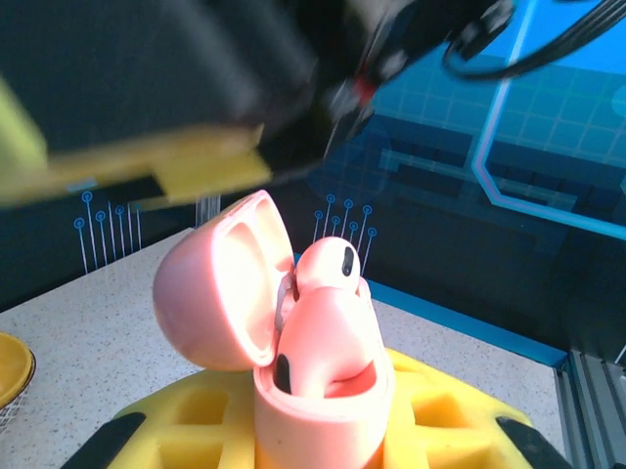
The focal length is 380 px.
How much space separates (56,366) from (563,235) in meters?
0.704

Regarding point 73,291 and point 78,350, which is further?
point 73,291

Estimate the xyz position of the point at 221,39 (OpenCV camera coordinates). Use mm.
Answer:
(-15, -31, 61)

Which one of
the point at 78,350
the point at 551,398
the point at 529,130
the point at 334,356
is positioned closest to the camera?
the point at 334,356

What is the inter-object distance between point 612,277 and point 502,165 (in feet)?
0.752

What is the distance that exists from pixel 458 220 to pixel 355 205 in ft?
0.588

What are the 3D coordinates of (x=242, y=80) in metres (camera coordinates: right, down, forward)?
(-0.011, -0.024, 0.060)

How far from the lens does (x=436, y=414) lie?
0.064 meters

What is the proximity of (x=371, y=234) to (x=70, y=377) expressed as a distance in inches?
19.59

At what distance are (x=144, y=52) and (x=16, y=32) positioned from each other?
1.9 centimetres

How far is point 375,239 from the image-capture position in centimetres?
70.3

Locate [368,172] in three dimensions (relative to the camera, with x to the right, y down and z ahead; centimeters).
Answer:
(9.6, -10.7, 66.6)

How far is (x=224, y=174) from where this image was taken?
13.6cm

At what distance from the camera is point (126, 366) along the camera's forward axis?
0.457 metres

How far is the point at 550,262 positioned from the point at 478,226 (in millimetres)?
118

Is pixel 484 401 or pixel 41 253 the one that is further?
pixel 41 253

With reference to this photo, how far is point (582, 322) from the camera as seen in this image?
58.9cm

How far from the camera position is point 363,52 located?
0.086 metres

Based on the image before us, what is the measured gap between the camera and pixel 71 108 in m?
0.059

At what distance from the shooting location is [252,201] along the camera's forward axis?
8.0 cm

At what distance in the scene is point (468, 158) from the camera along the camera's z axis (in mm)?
588

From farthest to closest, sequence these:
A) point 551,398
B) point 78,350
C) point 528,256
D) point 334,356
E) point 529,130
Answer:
point 528,256 → point 529,130 → point 551,398 → point 78,350 → point 334,356
